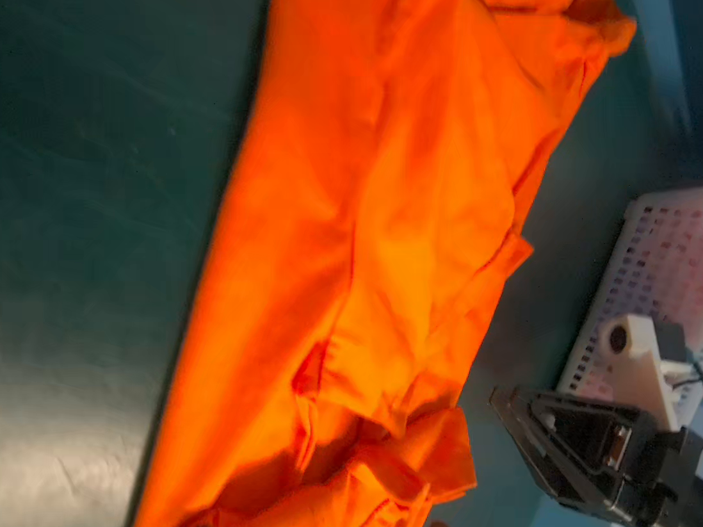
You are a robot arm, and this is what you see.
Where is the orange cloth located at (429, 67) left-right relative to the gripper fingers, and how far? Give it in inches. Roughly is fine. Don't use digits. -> Right two inches.
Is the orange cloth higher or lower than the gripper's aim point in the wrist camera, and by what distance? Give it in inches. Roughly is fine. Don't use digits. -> Up three inches.
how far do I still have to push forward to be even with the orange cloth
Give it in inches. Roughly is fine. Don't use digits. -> Five inches.
